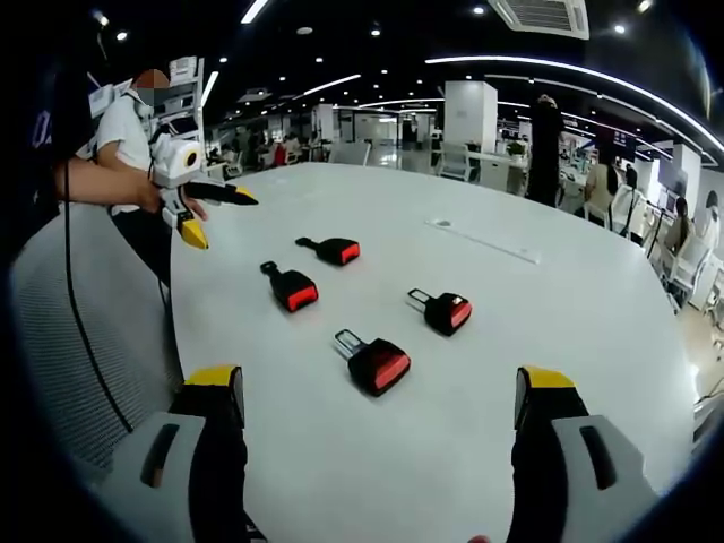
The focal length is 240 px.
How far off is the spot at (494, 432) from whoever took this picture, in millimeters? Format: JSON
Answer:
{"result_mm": 166}
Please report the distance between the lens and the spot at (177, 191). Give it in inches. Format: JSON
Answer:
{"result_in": 10.2}
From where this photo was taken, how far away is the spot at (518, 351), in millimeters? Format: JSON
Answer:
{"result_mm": 249}
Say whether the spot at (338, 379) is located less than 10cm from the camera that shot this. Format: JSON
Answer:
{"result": false}
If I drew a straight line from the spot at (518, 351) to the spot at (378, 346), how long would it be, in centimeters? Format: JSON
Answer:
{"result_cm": 18.2}
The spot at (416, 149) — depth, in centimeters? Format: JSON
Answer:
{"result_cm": 527.4}
